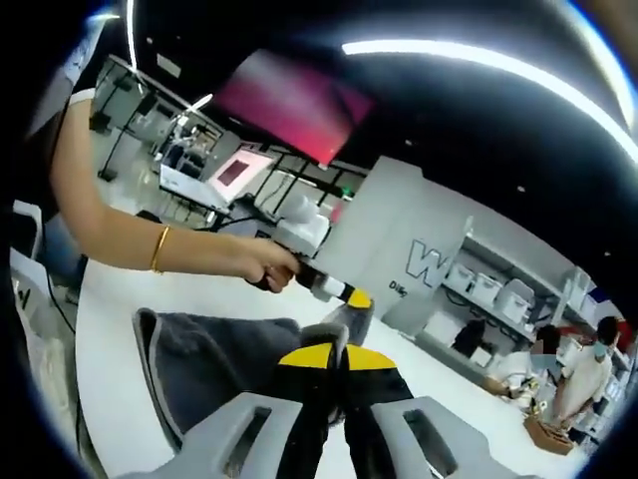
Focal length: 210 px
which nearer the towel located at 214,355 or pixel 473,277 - The towel located at 214,355
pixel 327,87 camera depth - 0.65m
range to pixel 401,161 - 3.04m
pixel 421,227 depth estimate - 2.80m
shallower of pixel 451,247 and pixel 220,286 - Pixel 220,286
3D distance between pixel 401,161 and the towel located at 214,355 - 3.45m
